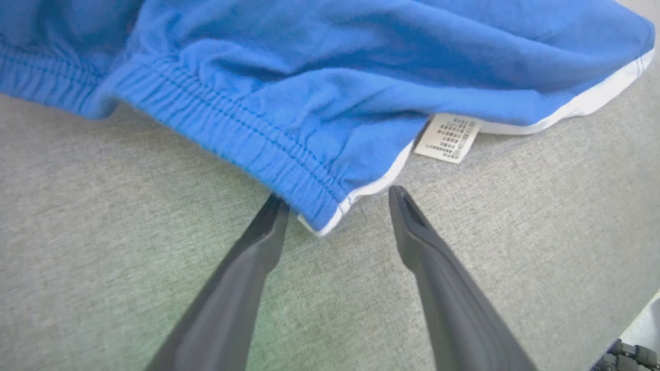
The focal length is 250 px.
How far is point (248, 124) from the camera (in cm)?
9.0
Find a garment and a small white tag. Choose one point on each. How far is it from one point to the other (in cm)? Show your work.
Garment: at (301, 84), depth ≈ 10.0 cm
Small white tag: at (452, 129), depth ≈ 12.7 cm
Difference across the image ≈ 7.5 cm
Depth difference = 12.7 - 10.0 = 2.7 cm
Total distance = sqrt(difference across the image^2 + depth difference^2) = sqrt(7.5^2 + 2.7^2) = 8.0 cm
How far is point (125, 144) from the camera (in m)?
0.11
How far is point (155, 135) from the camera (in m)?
0.11
